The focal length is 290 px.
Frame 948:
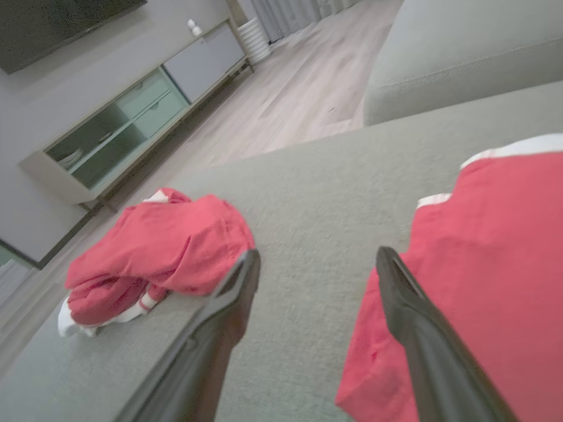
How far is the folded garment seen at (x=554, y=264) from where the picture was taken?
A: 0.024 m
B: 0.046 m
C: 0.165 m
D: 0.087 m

D

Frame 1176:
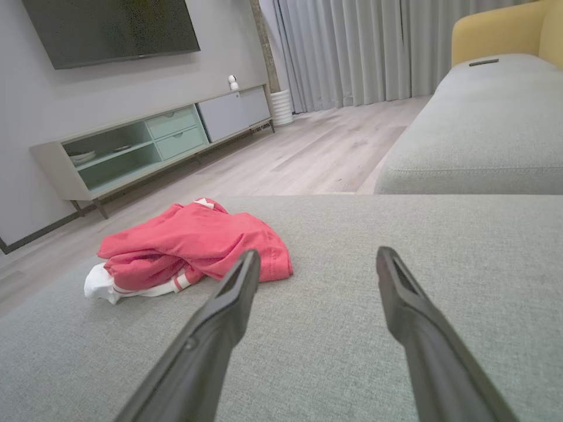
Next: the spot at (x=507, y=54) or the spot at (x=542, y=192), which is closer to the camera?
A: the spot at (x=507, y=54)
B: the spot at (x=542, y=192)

B

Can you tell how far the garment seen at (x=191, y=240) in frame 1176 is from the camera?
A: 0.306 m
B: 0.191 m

A

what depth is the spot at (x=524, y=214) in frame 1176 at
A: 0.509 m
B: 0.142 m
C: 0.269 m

C

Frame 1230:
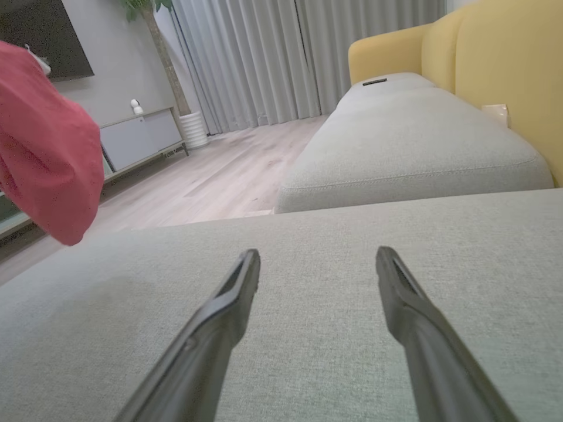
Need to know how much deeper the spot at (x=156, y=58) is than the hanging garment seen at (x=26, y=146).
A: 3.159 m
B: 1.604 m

A

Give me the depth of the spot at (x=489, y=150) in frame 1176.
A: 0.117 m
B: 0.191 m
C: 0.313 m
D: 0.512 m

D

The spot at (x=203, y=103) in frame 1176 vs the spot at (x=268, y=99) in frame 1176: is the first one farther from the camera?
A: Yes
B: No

B

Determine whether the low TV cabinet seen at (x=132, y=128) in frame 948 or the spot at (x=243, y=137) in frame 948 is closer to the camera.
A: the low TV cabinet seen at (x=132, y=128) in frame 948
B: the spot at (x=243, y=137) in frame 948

B

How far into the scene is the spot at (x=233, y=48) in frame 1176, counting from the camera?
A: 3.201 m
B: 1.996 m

A

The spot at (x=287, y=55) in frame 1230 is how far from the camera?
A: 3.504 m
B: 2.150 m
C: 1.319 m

A

